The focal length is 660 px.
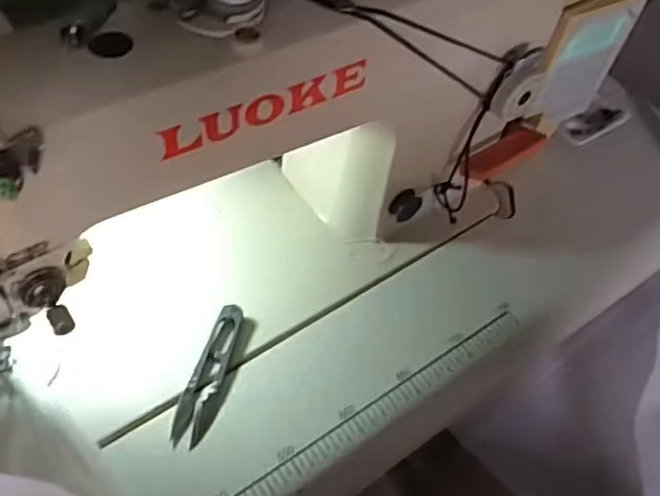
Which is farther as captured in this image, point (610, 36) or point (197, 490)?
point (610, 36)

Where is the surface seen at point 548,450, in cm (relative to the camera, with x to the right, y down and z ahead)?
(22.9, 21.4, 71.9)

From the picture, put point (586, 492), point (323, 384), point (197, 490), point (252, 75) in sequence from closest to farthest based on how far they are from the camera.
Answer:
1. point (252, 75)
2. point (197, 490)
3. point (323, 384)
4. point (586, 492)

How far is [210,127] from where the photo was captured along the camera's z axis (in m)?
0.330

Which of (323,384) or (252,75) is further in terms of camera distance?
(323,384)

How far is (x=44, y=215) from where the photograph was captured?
0.308 meters

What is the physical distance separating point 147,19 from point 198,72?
0.137 ft

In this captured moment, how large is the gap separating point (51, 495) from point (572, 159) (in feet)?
1.707

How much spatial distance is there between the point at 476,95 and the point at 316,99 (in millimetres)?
155

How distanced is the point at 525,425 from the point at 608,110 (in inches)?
13.39

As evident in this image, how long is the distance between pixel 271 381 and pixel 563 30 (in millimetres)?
313

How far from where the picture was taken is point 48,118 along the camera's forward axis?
27.6cm

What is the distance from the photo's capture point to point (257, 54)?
0.323 meters

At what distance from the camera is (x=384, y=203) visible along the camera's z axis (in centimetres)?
50.3

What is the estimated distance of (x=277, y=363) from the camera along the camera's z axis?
462 millimetres

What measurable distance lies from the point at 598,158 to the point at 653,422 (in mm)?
266

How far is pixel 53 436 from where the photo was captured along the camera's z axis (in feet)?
1.297

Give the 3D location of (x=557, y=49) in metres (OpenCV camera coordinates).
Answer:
(0.158, -0.139, 0.476)

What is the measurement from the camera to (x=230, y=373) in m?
0.451

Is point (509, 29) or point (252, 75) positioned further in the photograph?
point (509, 29)

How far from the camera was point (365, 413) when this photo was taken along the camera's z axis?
0.451 m

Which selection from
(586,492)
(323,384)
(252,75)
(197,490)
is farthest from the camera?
(586,492)

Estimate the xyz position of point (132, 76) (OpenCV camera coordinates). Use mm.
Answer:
(-92, -80, 298)
